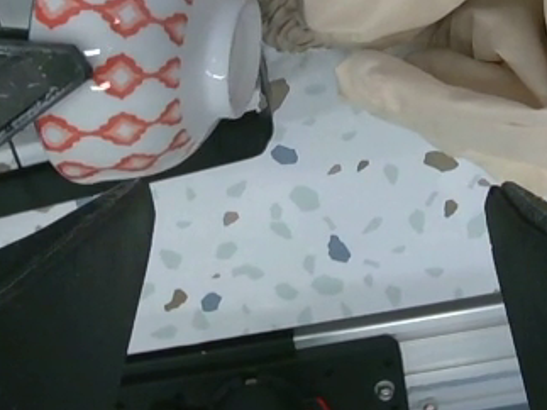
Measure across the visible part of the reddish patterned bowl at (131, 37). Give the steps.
Real size ≈ 8.8 cm
Edges: (31, 37), (259, 37)
Size in the image = 259 - 31 = 228 px
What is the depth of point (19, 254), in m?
0.099
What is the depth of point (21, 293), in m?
0.086
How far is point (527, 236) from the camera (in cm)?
12.1
